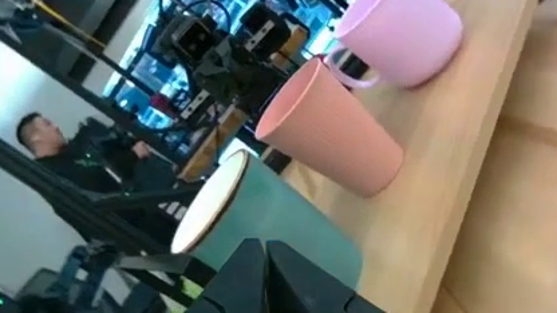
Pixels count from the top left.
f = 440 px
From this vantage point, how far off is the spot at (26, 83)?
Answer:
363.0 cm
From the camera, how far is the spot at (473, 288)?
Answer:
29.5 cm
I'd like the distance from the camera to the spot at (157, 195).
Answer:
77.2 cm
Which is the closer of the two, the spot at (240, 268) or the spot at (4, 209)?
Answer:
the spot at (240, 268)
